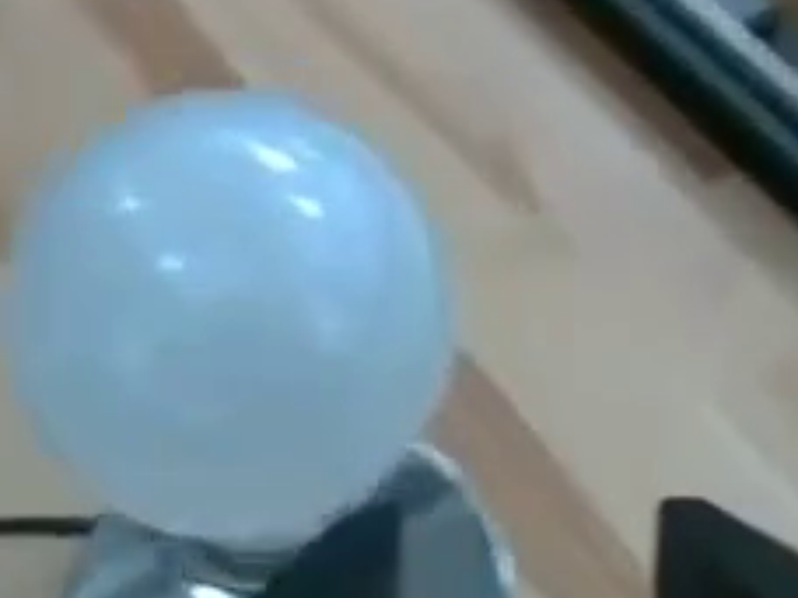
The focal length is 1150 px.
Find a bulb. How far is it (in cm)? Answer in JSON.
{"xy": [225, 305], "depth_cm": 12.7}
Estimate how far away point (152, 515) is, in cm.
13.7
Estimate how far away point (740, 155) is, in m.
0.338
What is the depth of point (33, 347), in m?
0.132
